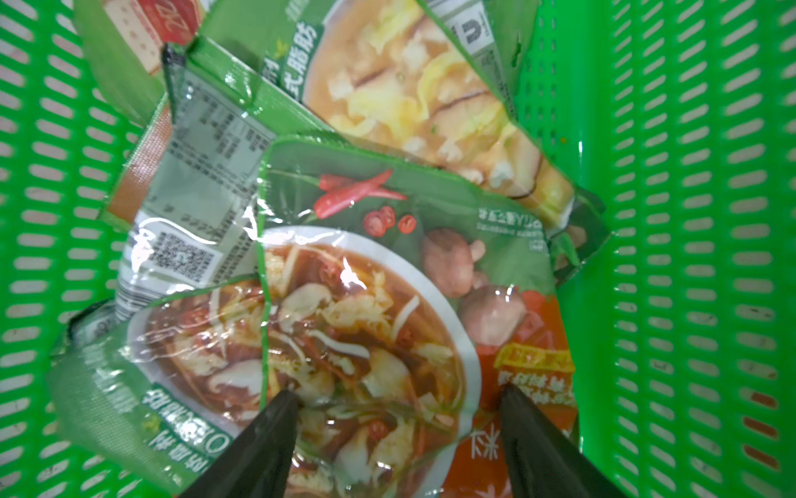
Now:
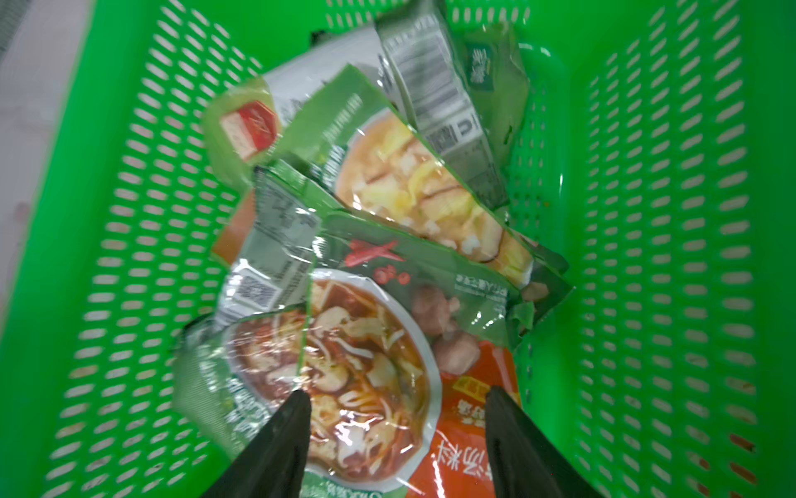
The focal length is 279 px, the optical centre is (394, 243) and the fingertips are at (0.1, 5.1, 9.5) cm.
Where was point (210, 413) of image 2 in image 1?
[126, 440]
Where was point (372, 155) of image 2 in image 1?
[361, 41]
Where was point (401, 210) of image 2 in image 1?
[407, 127]
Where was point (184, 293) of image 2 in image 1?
[72, 275]
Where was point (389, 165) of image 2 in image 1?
[387, 59]
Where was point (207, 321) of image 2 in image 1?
[105, 307]
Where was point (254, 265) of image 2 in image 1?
[174, 215]
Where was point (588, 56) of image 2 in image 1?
out of view
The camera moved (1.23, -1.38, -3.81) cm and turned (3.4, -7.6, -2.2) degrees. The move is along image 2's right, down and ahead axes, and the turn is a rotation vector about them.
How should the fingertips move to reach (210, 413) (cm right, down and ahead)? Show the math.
In image 1: (126, 440)
Lens distortion: small
With the camera's turn undone = (126, 440) rotated by (-3.4, 7.6, 2.2) degrees = (174, 433)
Parallax in x = 174 − 210 = -36 px
Pixels from centre = 174 − 394 = -220 px
Depth = (focal length × move right − pixels from centre × move ahead) ÷ parallax = (279 × 1.23 − (-220) × (-3.81)) ÷ (-36) = (343.17 − 838.2) ÷ (-36) = -495.03 ÷ (-36) = 13.8 cm
Right of the camera ≈ -9.1 cm
Down from the camera ≈ 7.9 cm
From the fingertips = (right, down, depth) − fingertips = (-9.1, 7.9, 13.8) − (0.1, 5.1, 9.5) = (-9.2, 2.8, 4.3) cm
Between the fingers? no
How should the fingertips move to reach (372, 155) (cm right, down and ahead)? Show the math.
In image 1: (361, 41)
Lens distortion: small
With the camera's turn undone = (361, 41) rotated by (-3.4, 7.6, 2.2) degrees = (406, 66)
Parallax in y = 66 − 155 = -89 px
Pixels from centre = 66 − 243 = -177 px
Depth = (focal length × move down − pixels from centre × move ahead) ÷ parallax = (279 × (-1.38) − (-177) × (-3.81)) ÷ (-89) = (-385.02 − 674.37) ÷ (-89) = -1059.39 ÷ (-89) = 11.9 cm
Right of the camera ≈ -0.9 cm
Down from the camera ≈ -3.5 cm
From the fingertips = (right, down, depth) − fingertips = (-0.9, -3.5, 11.9) − (0.1, 5.1, 9.5) = (-1.0, -8.6, 2.4) cm
Between the fingers? no
